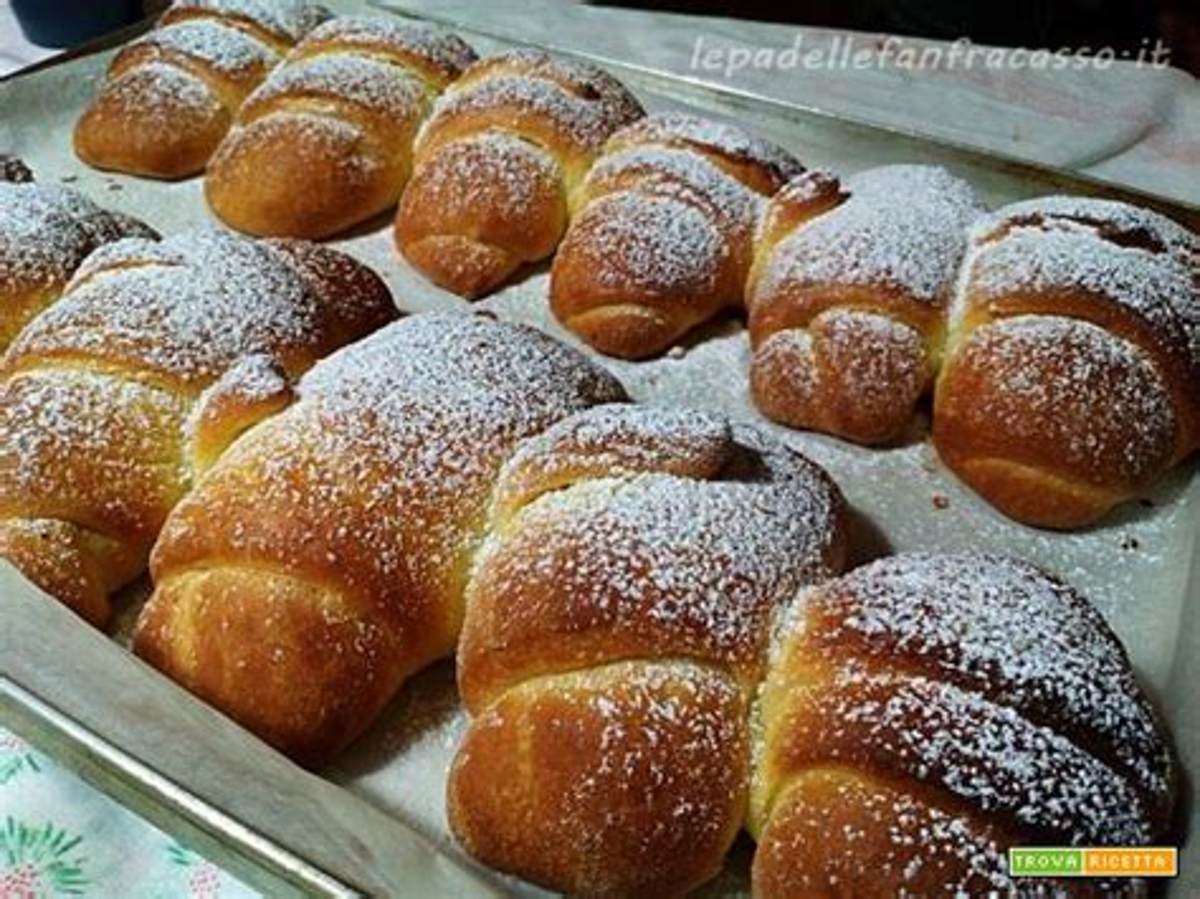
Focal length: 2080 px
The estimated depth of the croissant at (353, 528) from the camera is 44.3cm.
